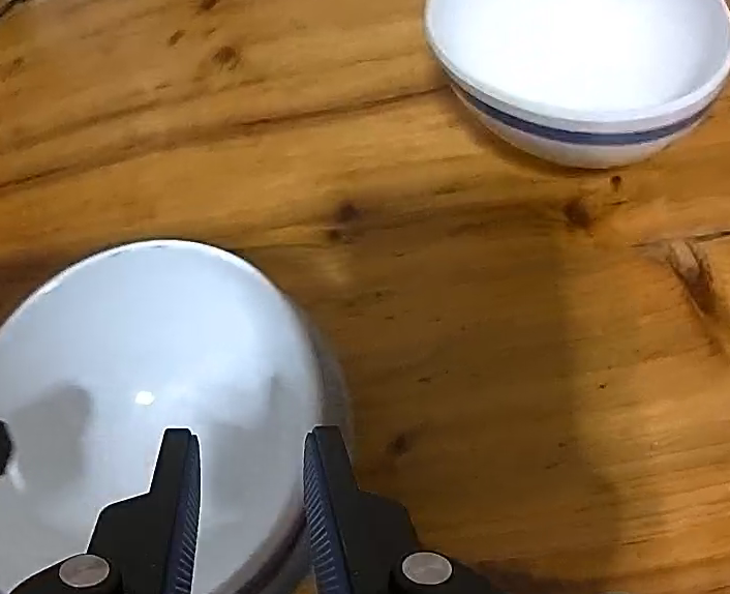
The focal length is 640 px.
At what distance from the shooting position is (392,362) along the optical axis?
0.703 feet

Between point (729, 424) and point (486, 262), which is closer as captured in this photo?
point (729, 424)

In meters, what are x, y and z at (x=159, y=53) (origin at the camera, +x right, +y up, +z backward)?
(-0.118, 0.146, -0.345)

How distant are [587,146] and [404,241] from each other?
0.080m

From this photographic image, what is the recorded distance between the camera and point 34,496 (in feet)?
0.499

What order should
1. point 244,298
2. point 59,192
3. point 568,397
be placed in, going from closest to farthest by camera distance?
1. point 244,298
2. point 568,397
3. point 59,192

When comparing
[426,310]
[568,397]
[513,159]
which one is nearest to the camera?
[568,397]

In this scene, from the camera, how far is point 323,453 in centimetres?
11.2

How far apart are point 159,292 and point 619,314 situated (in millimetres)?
149

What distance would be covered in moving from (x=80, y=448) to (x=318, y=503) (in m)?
0.098

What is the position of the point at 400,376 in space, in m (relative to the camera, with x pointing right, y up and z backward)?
(0.012, -0.026, -0.211)

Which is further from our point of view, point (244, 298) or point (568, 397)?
point (568, 397)

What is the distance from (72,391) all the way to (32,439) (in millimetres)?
19

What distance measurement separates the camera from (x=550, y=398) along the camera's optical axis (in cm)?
19.6

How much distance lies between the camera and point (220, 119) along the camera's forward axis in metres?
0.298

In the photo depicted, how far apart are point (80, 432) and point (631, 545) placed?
0.542 ft

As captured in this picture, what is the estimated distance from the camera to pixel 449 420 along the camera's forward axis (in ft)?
0.656

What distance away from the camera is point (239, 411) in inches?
6.16

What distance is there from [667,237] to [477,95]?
89 millimetres

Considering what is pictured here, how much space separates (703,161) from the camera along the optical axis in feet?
0.743

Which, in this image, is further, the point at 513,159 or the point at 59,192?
the point at 59,192

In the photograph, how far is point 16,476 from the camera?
0.500 ft

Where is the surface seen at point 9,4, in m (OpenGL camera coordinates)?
(-0.300, 0.259, -0.450)
